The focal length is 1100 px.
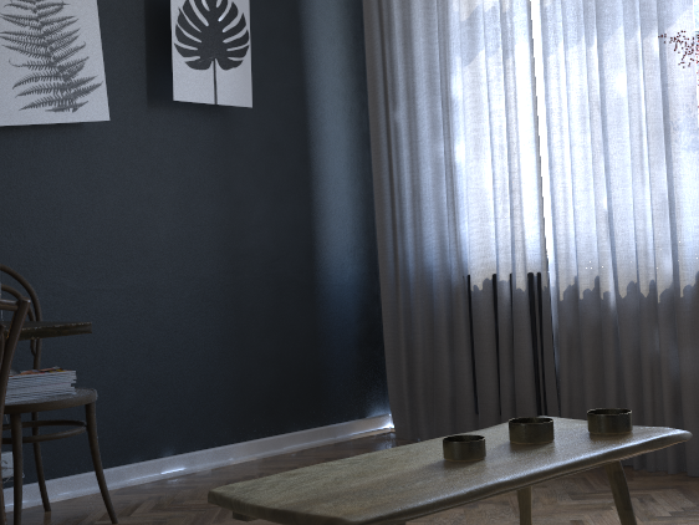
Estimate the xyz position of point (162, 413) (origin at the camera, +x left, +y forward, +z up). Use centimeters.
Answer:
(77, 448, -62)

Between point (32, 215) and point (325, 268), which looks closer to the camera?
point (32, 215)

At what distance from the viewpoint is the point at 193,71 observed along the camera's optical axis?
14.8 feet

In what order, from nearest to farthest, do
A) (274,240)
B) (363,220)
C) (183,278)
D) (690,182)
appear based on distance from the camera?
(690,182) → (183,278) → (274,240) → (363,220)

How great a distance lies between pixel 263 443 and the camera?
4792 millimetres

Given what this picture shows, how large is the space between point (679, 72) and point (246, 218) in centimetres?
190

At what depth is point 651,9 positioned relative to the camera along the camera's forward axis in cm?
397

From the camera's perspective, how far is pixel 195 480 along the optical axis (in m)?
4.35

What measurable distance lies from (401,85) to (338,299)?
1.03 m

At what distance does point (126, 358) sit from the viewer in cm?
437

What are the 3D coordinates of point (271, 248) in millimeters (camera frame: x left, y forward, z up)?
(347, 4901, 63)

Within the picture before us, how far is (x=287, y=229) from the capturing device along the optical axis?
16.3ft

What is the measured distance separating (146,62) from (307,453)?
1.81 meters

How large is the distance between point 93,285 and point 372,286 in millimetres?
1513

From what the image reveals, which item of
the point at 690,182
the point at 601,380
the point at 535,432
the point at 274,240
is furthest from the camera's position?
the point at 274,240

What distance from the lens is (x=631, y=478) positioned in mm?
3970

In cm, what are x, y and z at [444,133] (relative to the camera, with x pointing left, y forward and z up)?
(-41, 475, 55)

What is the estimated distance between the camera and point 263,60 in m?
4.90

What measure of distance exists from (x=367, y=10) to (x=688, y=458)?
2.43 metres

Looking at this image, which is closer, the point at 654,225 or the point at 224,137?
the point at 654,225

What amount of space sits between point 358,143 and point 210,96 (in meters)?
0.95

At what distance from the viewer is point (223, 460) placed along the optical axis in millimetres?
4644
